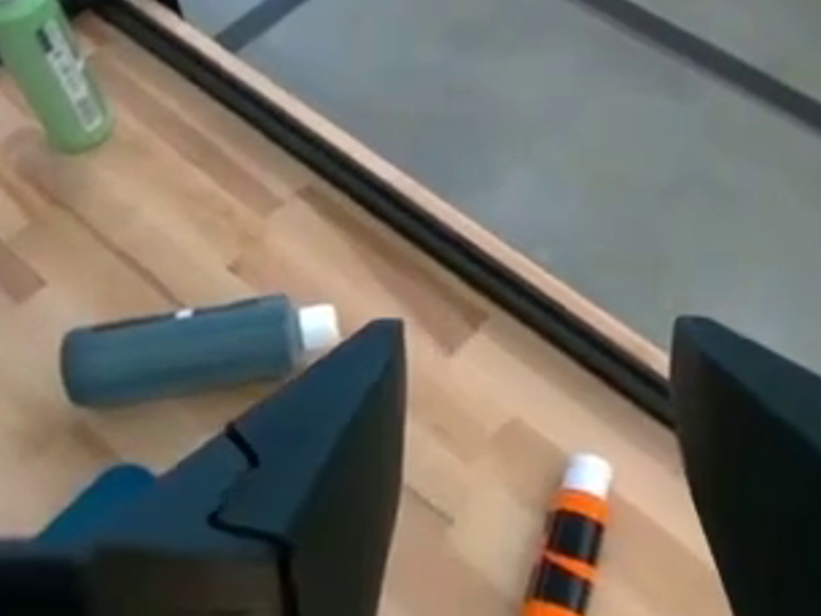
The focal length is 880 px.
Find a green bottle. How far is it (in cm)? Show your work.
Location: (14, 6)
Edge pixels: (5, 64), (72, 30)
Span in the image = √((72 − 5)² + (64 − 30)²) = 75 px
True span ≈ 4.9 cm
Depth = focal length × true span ÷ span in the image = 880 × 4.9 ÷ 75 = 57.5 cm
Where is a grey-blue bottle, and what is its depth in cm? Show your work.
Location: (195, 351)
Edge pixels: (64, 372), (337, 325)
Span in the image = √((337 − 64)² + (372 − 325)²) = 277 px
True span ≈ 16.1 cm
Depth = focal length × true span ÷ span in the image = 880 × 16.1 ÷ 277 = 51.1 cm
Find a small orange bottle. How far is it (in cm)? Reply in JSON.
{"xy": [566, 574], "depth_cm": 46.5}
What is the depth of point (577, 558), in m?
0.47
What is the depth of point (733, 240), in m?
1.65
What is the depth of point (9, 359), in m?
0.56
